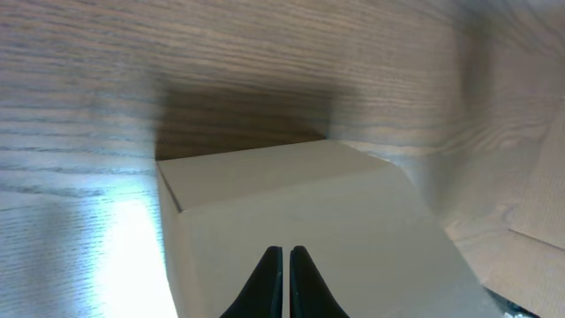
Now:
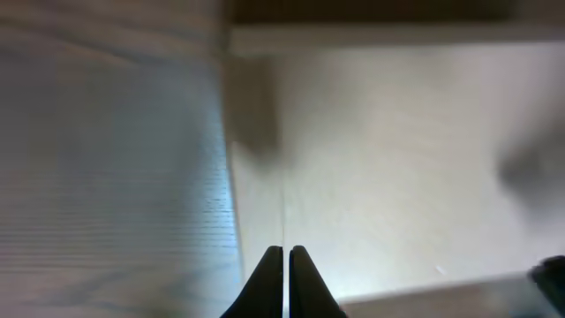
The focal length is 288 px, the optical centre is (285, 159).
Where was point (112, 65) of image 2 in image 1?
[49, 201]
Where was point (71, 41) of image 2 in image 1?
[8, 188]
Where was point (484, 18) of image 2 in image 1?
[320, 136]
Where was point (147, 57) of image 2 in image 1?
[84, 190]
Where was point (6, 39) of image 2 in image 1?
out of view
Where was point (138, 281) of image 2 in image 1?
out of view
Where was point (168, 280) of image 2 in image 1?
out of view
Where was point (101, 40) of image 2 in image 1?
[41, 183]
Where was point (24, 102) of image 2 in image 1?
out of view
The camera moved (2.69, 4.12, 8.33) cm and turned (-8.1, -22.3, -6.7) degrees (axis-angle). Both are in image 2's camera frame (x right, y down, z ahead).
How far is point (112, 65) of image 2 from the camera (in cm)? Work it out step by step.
Same point in image 1: (49, 201)
Lens distortion: small
Without the rotation = (49, 201) rotated by (8.1, 22.3, 6.7) degrees = (197, 139)
Parallax in x = 197 - 112 = 85 px
Pixels from centre = 197 - 285 = -88 px
Depth = (focal length × move right - pixels from centre × move ahead) / parallax = (288 × 2.69 - (-88) × 8.33) / 85 = (774.72 - (-733.04)) / 85 = 1507.76 / 85 = 17.7 cm
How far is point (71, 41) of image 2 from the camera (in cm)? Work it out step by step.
Same point in image 1: (8, 188)
Lens distortion: small
Without the rotation = (8, 188) rotated by (8.1, 22.3, 6.7) degrees = (172, 125)
Parallax in x = 172 - 71 = 101 px
Pixels from centre = 172 - 285 = -113 px
Depth = (focal length × move right - pixels from centre × move ahead) / parallax = (288 × 2.69 - (-113) × 8.33) / 101 = (774.72 - (-941.29)) / 101 = 1716.01 / 101 = 17.0 cm
